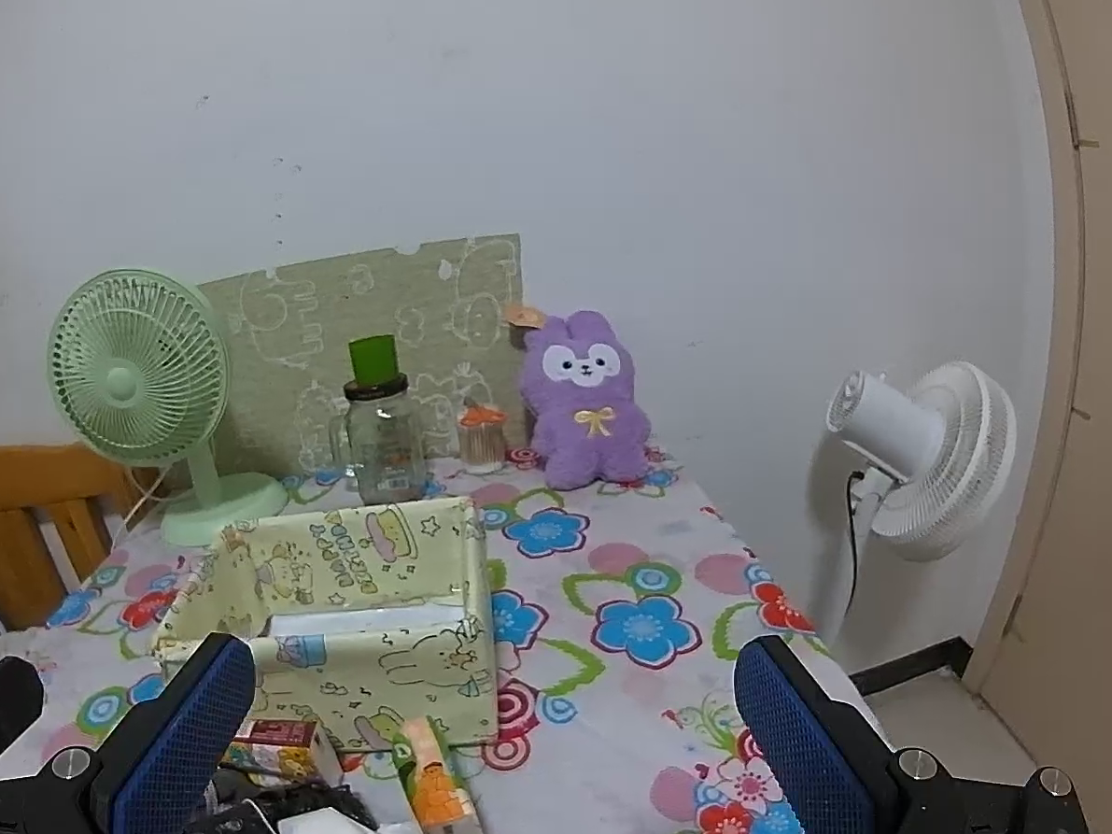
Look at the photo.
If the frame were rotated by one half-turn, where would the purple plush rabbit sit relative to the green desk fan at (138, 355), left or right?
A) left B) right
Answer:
A
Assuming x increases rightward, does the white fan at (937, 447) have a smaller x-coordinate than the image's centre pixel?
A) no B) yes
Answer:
A
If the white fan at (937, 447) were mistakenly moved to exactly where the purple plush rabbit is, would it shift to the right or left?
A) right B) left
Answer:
B
